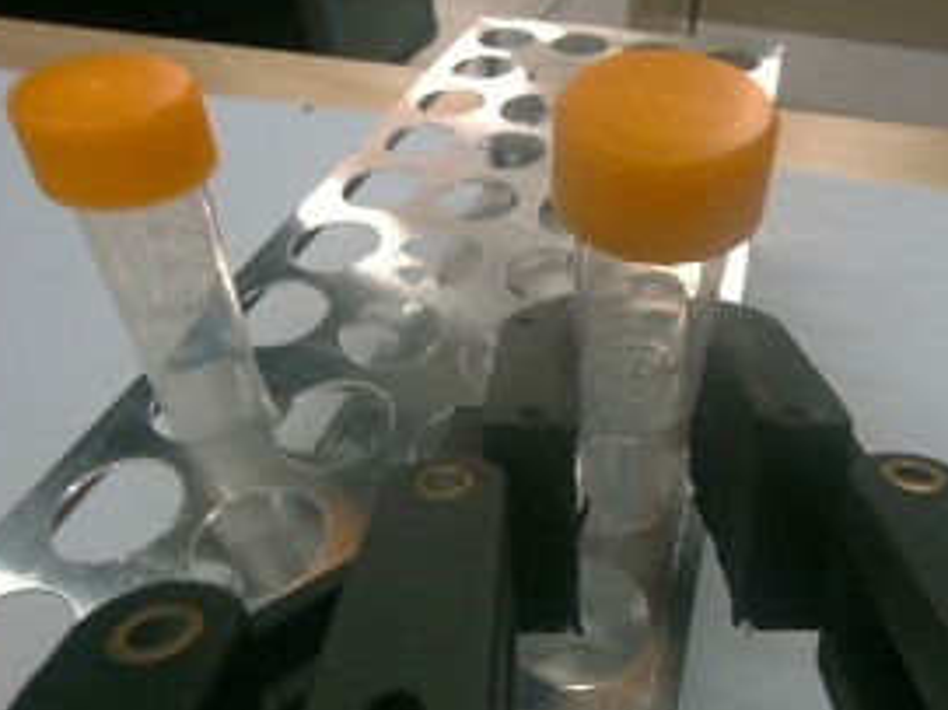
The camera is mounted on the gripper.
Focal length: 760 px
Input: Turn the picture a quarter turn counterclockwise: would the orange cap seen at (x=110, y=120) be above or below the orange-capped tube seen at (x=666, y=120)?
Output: Below
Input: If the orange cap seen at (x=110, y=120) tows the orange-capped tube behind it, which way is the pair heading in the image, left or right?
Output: Left
